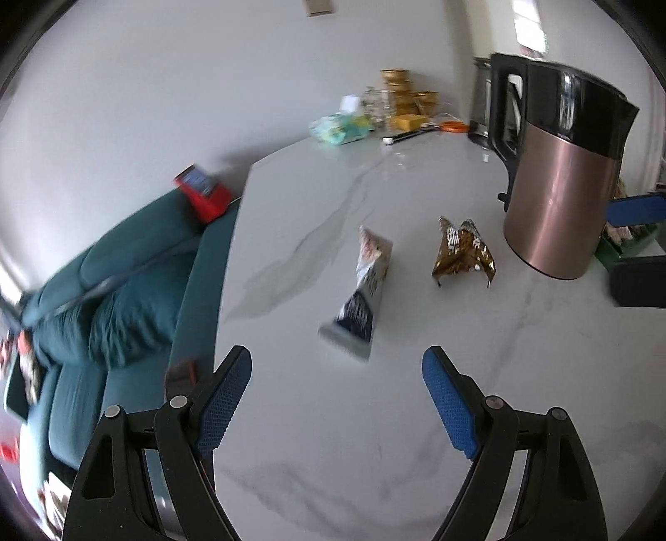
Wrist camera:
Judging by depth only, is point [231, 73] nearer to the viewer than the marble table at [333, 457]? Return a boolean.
false
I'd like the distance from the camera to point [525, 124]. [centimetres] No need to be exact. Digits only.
18
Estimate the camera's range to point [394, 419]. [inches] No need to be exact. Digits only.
7
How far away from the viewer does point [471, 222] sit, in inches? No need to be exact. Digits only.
10
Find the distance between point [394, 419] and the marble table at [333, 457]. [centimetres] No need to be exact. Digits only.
6
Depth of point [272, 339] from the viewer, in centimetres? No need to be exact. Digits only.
26
